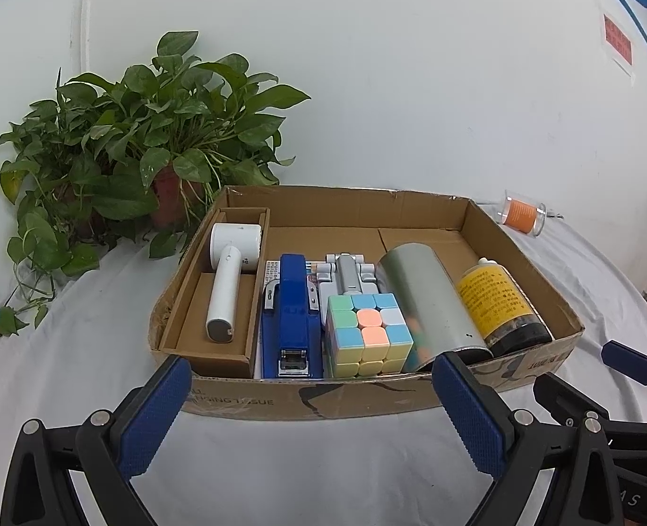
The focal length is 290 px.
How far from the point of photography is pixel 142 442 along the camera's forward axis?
0.199 feet

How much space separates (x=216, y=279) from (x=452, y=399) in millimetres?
249

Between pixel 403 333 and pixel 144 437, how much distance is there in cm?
18.3

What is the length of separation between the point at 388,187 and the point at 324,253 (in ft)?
0.888

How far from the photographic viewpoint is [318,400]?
0.202m

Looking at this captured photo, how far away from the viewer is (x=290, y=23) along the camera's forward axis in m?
0.388

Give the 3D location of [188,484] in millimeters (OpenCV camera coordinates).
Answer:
(-108, 184, 167)

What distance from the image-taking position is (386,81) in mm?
465

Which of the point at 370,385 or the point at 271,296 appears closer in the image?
the point at 370,385

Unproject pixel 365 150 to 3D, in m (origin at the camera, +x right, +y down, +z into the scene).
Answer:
(0.085, -0.225, 0.548)

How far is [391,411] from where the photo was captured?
0.758 feet

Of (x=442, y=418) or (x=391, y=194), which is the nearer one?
(x=442, y=418)

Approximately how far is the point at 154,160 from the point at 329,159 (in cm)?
35.0

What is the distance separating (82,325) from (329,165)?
520 mm

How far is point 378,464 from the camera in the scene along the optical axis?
0.198 meters

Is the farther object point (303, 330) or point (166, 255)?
point (166, 255)

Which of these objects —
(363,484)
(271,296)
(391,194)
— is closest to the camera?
(363,484)

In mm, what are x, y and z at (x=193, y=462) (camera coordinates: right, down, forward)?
(-107, 170, 184)

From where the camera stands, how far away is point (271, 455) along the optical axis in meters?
0.201

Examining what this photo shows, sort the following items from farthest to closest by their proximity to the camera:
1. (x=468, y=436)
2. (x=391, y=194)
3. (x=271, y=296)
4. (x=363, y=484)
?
(x=391, y=194)
(x=271, y=296)
(x=363, y=484)
(x=468, y=436)

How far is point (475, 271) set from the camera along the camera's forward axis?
10.69 inches

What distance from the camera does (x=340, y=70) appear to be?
1.473 ft

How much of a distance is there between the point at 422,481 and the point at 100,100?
24.26 inches
